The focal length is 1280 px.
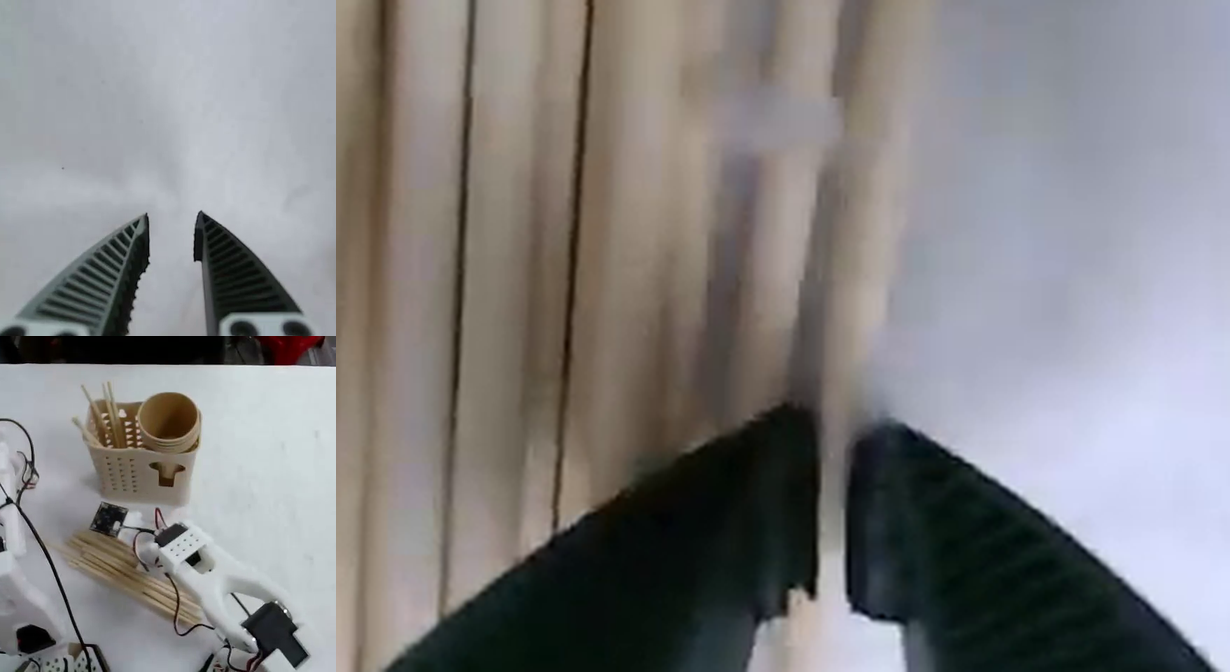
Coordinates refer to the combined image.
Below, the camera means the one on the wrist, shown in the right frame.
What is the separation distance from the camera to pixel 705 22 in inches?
4.74

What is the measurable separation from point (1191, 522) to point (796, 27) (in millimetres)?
67

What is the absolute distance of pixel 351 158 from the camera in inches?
4.74

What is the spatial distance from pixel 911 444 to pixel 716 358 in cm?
2.3

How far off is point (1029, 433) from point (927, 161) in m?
0.031

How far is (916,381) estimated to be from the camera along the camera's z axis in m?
0.134

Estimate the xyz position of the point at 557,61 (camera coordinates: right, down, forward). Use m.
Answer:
(-0.021, -0.025, 0.120)

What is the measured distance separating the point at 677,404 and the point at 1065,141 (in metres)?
0.048

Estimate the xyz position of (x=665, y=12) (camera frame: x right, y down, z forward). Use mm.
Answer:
(-11, -30, 119)

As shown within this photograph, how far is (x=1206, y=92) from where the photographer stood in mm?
122

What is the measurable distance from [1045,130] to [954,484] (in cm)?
3.6

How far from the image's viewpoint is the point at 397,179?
121 millimetres

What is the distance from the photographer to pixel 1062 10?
120 mm

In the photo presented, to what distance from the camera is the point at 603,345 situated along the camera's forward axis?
13.1cm

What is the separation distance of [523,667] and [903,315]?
2.05 inches

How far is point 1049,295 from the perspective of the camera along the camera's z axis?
0.130 m

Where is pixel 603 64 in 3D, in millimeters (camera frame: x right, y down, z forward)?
(-17, -25, 121)

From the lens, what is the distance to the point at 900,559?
114 mm
